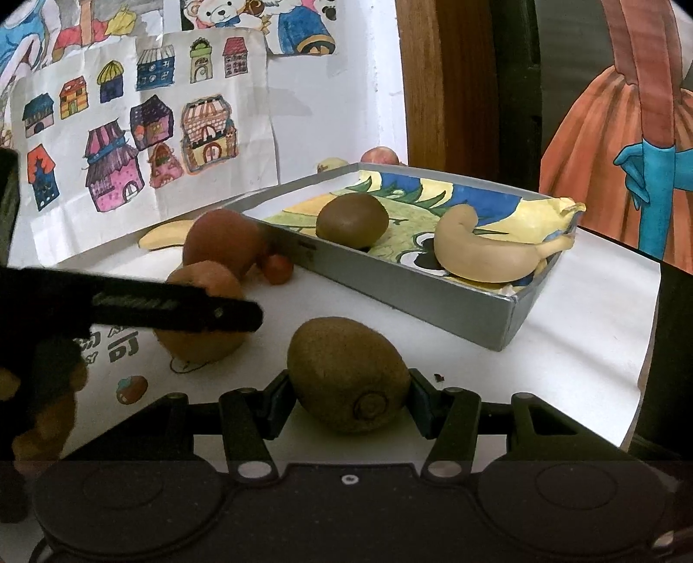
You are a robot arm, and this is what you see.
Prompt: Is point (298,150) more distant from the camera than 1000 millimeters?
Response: No

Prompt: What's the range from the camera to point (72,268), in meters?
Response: 0.310 meters

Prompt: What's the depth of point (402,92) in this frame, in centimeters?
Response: 48.2 centimeters

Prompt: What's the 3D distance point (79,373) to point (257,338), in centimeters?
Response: 12.3 centimeters

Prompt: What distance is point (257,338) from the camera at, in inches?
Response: 8.6 inches

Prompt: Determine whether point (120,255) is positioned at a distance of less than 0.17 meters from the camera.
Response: No

